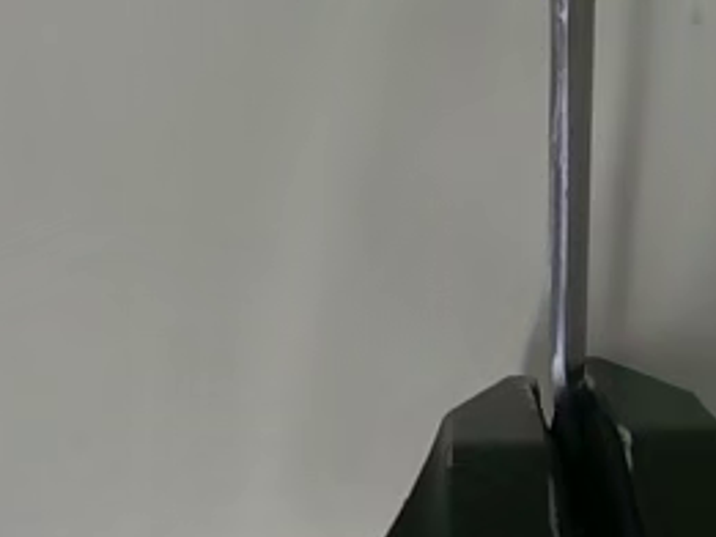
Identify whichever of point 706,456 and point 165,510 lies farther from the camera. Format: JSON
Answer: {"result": "point 165,510"}
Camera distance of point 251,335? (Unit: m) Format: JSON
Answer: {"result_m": 0.120}
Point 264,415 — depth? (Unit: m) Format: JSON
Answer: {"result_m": 0.120}
